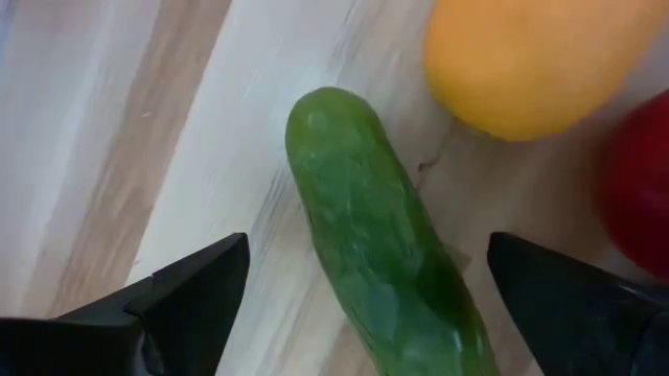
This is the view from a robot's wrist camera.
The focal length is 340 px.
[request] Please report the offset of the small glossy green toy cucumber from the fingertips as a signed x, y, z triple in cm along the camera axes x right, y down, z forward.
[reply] (0.7, 0.6, -0.3)
